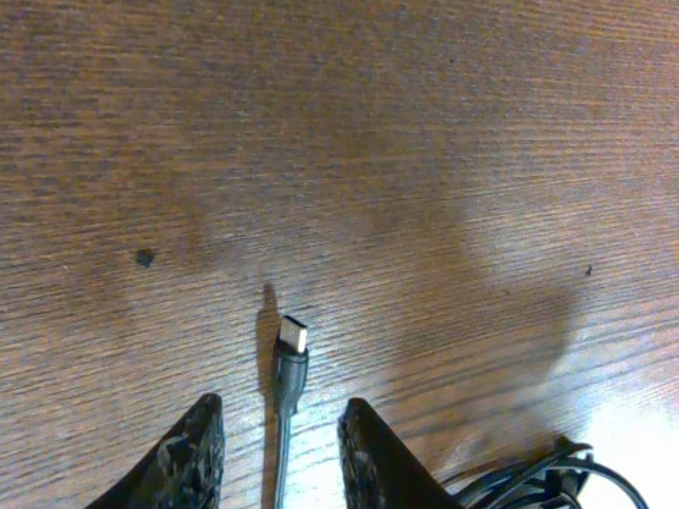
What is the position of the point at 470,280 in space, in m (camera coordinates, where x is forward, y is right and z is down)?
(0.157, 0.042, 0.008)

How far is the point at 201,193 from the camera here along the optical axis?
102mm

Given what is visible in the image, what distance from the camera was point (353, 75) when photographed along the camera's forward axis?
0.113 meters

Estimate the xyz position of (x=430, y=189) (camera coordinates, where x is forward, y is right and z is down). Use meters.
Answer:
(0.136, 0.025, -0.018)

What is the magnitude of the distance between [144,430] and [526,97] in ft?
0.464

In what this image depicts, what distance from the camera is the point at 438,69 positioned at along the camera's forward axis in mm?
125

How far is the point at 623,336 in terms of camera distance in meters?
0.219

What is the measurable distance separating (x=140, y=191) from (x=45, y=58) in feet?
0.097

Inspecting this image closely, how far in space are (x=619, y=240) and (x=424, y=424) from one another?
0.105 m

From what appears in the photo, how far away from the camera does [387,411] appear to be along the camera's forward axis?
15.7 centimetres

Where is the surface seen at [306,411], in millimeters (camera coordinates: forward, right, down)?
(139, -10, 47)

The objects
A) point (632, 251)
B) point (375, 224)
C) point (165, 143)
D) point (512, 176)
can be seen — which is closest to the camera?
point (165, 143)

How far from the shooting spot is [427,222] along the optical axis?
0.140 metres

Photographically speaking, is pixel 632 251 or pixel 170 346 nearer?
pixel 170 346

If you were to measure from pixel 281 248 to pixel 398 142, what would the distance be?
42 mm

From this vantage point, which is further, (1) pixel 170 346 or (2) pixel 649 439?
(2) pixel 649 439

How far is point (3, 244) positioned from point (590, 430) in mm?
251

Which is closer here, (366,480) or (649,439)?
(366,480)

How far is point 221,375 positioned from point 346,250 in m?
0.047

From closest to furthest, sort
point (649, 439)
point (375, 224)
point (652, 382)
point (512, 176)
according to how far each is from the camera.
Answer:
point (375, 224), point (512, 176), point (652, 382), point (649, 439)

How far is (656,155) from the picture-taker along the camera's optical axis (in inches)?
7.37

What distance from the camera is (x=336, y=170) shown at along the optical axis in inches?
4.67

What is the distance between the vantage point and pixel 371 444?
7.3 centimetres
